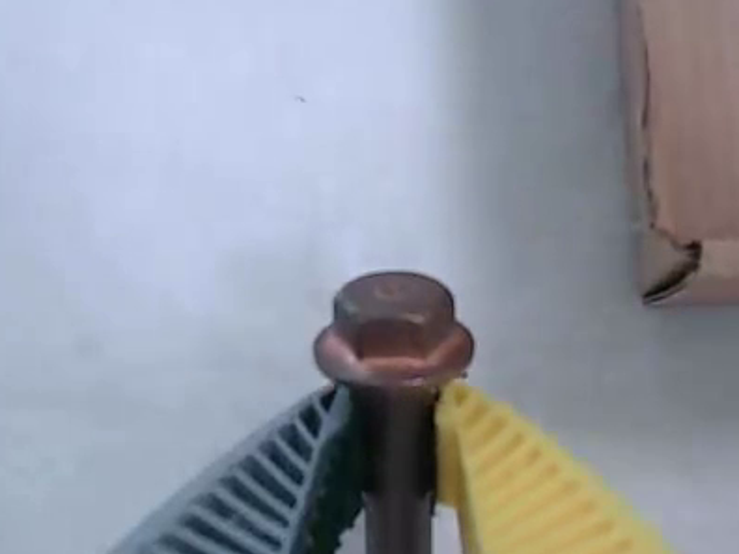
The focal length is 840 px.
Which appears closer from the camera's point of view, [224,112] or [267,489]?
[267,489]

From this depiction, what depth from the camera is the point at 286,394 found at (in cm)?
17.3

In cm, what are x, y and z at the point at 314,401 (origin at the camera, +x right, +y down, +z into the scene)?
(-0.8, 1.8, 12.3)

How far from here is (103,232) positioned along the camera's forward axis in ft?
0.615

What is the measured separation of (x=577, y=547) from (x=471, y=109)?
0.363 feet

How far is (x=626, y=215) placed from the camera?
17.1 cm

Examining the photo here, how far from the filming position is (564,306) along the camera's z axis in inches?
6.62

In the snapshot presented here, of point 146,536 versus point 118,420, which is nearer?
point 146,536

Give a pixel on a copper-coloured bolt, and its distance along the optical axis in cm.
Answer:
(394, 332), 12.1 cm

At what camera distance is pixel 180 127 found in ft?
0.624

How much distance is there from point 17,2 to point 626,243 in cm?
15.2

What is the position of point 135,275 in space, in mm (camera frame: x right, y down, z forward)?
(-50, 0, 184)

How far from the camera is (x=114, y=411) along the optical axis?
0.178 meters

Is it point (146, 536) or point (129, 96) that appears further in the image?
point (129, 96)

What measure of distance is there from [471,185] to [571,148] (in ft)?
0.075

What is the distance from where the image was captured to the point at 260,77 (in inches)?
7.48

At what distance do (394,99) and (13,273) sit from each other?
9.1 cm

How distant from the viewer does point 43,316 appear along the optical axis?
18.5 centimetres
